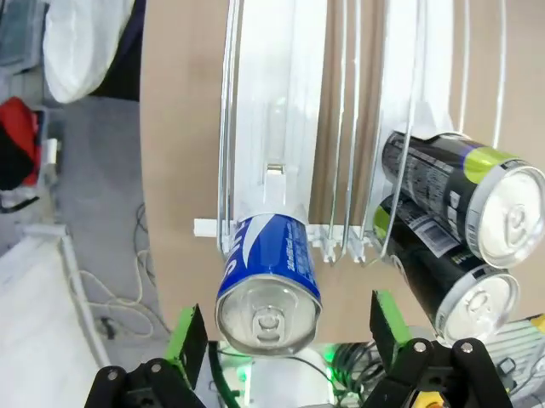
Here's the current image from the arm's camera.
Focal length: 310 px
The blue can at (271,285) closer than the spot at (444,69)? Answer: Yes.
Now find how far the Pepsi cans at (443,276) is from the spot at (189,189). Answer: 0.210 m.
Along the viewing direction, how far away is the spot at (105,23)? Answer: 0.533 m.
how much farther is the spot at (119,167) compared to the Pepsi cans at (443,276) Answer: 1.022 m.
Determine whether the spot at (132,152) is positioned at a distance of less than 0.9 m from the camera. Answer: No.
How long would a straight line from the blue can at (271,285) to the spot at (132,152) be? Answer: 1.197 m.
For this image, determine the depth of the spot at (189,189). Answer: 0.264 m.
